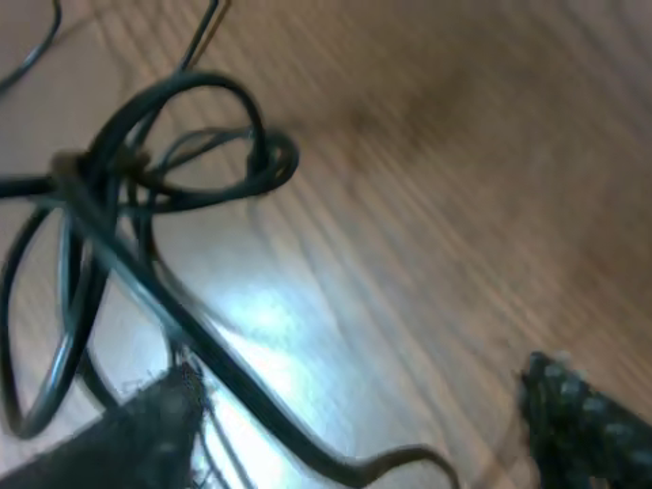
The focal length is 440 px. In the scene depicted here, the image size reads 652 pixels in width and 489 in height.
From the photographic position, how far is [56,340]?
324 mm

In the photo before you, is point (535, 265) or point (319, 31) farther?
point (319, 31)

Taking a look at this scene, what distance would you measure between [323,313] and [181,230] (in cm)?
11.2

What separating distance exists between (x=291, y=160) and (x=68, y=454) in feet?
0.73

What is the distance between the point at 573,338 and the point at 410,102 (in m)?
0.15

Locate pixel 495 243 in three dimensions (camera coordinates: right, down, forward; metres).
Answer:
(0.091, 0.000, 0.232)

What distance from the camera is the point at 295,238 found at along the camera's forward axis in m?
0.27

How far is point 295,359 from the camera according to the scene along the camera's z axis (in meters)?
0.26

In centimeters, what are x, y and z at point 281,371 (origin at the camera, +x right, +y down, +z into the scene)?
(-2.6, 7.6, 26.7)

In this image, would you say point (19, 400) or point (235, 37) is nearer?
point (235, 37)

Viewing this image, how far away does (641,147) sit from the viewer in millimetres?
212

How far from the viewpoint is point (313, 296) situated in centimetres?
26.3

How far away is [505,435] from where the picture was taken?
0.736 feet

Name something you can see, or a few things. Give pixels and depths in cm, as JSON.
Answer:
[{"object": "wooden table", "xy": [505, 165], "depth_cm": 23.3}]

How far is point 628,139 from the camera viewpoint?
0.21 m

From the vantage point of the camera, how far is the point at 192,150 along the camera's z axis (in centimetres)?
29.7

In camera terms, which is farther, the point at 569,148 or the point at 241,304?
the point at 241,304

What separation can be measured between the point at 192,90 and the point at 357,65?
115 millimetres
